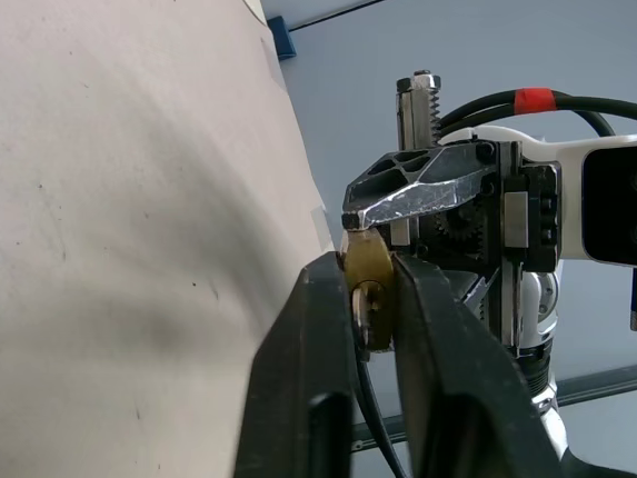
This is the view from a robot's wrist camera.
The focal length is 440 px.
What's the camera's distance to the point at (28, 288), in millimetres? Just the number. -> 111
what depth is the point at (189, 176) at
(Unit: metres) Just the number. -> 0.228
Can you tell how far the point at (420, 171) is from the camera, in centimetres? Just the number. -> 11.0
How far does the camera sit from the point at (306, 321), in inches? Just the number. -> 2.8
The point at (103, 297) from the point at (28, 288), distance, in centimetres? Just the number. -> 2.8
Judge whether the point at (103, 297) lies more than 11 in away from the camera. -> no
